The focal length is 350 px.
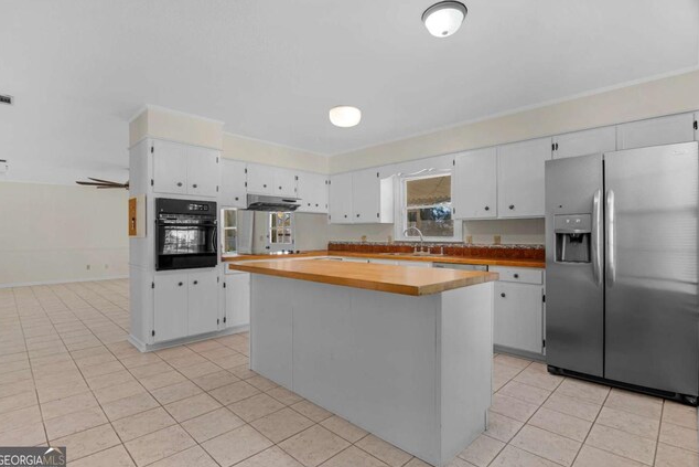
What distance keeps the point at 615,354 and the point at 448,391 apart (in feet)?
5.87

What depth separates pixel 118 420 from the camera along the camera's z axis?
2.32 m

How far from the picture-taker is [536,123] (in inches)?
144

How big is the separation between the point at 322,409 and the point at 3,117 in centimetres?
481

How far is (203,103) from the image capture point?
3.57 metres

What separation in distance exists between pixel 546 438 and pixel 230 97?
12.2 ft

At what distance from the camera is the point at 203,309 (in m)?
4.02

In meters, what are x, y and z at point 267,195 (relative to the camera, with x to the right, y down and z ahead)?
(-1.16, -0.53, 4.92)

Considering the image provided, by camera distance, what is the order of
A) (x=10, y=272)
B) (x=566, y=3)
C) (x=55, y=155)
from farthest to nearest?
(x=10, y=272)
(x=55, y=155)
(x=566, y=3)

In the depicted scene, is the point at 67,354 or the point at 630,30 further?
the point at 67,354

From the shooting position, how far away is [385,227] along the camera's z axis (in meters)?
5.47

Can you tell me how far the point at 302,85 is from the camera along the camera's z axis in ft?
10.4

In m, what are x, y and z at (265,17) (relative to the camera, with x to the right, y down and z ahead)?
(-0.52, -1.34, 2.17)

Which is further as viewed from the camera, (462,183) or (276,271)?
(462,183)

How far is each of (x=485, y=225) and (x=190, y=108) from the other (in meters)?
3.63

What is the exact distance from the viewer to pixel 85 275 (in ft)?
28.9

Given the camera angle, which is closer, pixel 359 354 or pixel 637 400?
pixel 359 354

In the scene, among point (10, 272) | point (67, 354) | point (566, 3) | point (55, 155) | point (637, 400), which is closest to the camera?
point (566, 3)

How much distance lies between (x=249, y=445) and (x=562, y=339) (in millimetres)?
2638

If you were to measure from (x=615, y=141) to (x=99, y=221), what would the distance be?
34.7 ft

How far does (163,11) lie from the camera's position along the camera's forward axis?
2.11 m

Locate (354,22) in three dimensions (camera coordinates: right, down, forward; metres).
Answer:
(0.03, -1.33, 2.22)

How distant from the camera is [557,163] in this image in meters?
3.07
